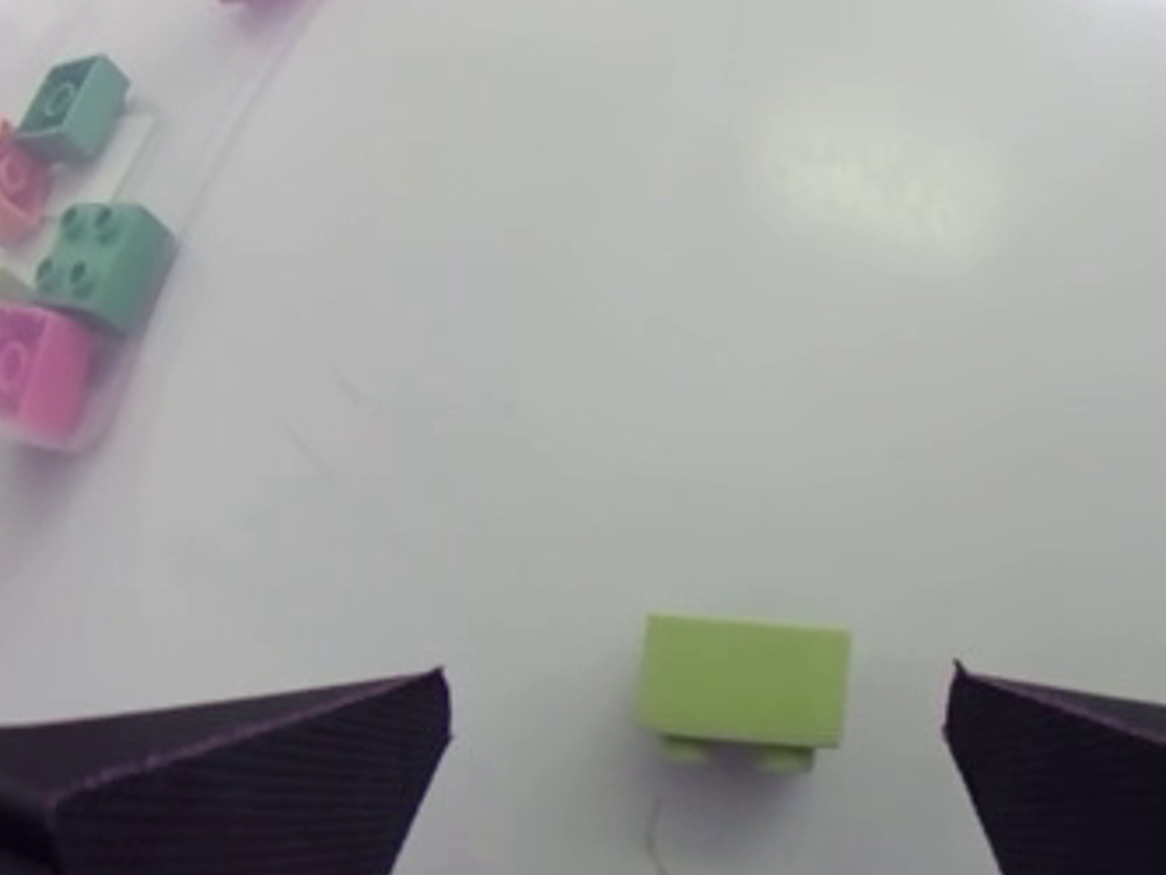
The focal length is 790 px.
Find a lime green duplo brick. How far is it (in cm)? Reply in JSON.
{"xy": [744, 684], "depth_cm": 12.0}
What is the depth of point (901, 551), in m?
0.15
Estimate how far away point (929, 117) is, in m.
0.18
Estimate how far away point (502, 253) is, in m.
0.17
